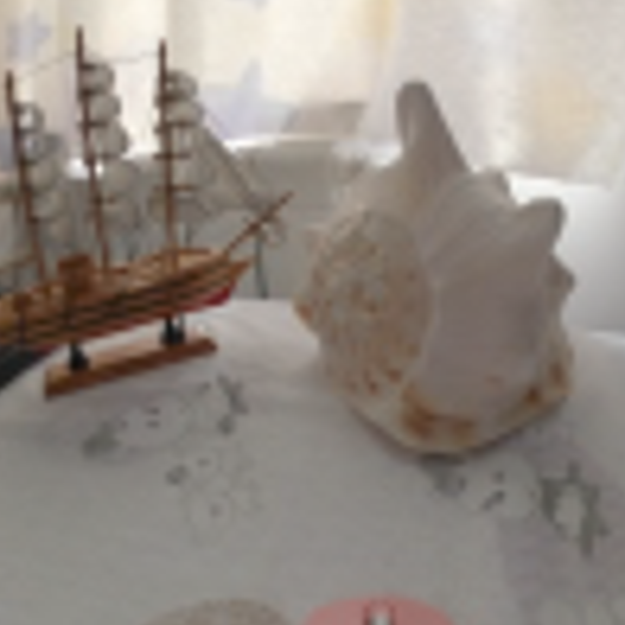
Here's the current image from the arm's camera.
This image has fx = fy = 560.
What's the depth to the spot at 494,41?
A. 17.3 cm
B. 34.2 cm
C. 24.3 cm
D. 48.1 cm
D. 48.1 cm
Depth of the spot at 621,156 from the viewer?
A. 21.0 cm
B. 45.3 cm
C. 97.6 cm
B. 45.3 cm
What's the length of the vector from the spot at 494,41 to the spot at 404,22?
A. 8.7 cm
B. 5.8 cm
A. 8.7 cm
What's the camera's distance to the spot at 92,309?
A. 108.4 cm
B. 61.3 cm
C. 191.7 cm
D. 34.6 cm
D. 34.6 cm
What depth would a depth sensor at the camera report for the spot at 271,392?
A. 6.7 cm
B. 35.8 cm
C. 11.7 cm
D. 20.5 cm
B. 35.8 cm
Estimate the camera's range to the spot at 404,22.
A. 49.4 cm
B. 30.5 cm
A. 49.4 cm
